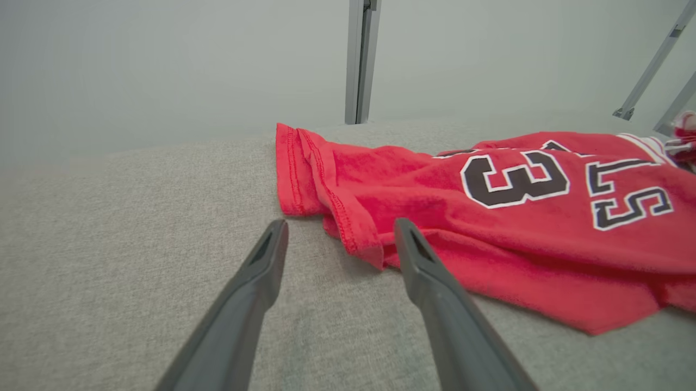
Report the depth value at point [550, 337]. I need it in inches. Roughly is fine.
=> 5 in.
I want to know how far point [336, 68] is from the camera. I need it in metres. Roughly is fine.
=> 0.56 m.
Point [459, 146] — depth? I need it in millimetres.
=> 299 mm.
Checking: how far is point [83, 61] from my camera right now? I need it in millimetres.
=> 418 mm.
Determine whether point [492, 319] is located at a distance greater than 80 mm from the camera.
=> Yes.
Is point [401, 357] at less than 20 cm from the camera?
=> Yes.
